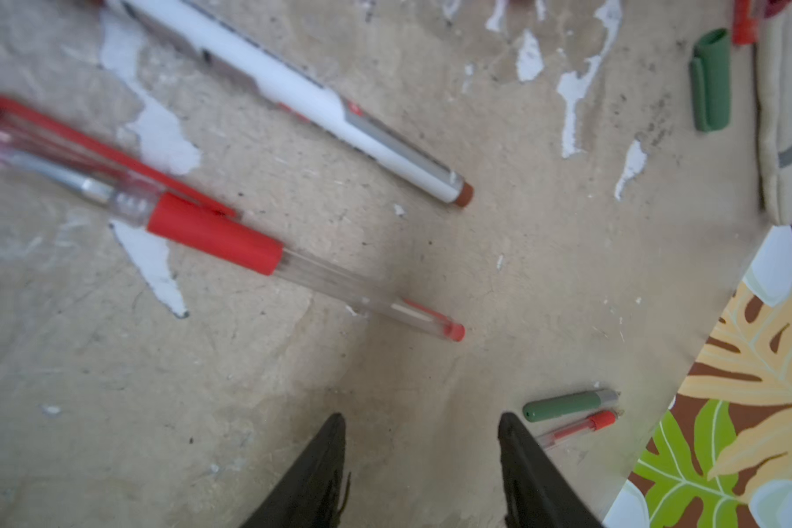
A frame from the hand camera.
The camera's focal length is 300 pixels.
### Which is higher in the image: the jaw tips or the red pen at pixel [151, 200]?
The red pen at pixel [151, 200].

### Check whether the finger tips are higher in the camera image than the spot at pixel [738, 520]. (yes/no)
Yes.

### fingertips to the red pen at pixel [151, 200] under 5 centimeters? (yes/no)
No.

